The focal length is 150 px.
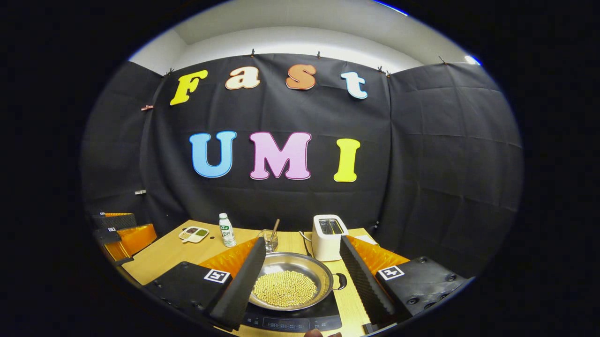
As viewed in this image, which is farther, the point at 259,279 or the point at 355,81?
the point at 355,81

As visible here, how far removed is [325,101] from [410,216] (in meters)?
1.102

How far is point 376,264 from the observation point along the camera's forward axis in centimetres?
7.8

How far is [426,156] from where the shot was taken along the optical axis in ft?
2.475

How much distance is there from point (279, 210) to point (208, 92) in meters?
1.095

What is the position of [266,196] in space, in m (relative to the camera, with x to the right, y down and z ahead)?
(-0.224, 0.186, 0.951)

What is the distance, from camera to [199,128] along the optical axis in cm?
81.2

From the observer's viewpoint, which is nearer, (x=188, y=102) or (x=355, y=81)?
(x=188, y=102)

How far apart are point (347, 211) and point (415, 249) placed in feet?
2.139

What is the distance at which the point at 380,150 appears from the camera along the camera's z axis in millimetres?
1002

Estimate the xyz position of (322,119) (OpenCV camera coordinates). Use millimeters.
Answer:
(142, -399, 948)

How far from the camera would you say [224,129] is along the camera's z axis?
87.2 cm

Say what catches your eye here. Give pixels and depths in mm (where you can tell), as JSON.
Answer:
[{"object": "pot", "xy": [292, 280], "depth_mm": 385}, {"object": "divided dish", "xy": [194, 232], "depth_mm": 645}, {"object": "small bottle", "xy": [227, 230], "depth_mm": 605}, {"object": "black induction cooktop", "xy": [290, 319]}, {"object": "white toaster", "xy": [330, 237], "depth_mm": 519}, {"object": "wire holder", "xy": [269, 241]}]

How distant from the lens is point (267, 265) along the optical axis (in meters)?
0.440

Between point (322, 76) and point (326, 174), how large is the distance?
850 millimetres

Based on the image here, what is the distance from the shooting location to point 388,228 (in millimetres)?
958

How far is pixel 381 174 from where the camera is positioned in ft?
3.338
